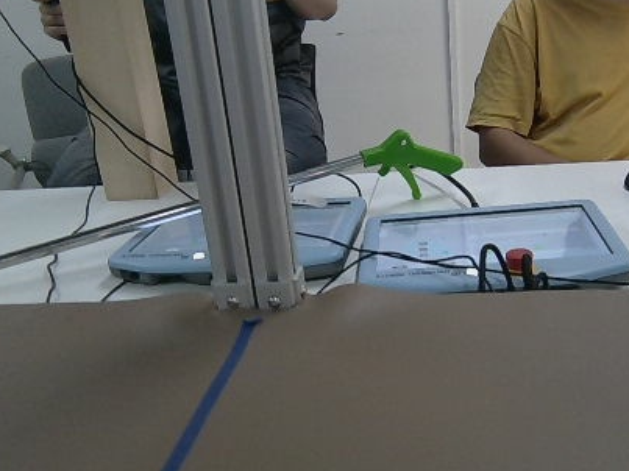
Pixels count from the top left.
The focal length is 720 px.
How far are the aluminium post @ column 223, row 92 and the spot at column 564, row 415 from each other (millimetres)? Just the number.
307

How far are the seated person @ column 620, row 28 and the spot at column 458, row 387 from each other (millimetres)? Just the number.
1173

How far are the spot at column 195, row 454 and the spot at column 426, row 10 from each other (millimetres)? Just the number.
2097

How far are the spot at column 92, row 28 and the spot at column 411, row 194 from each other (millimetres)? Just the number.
556

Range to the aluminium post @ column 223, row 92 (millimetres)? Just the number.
508

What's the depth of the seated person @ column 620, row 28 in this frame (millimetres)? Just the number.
1372

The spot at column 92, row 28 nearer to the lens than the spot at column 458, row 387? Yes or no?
No.

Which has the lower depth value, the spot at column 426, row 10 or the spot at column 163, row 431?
spot at column 163, row 431

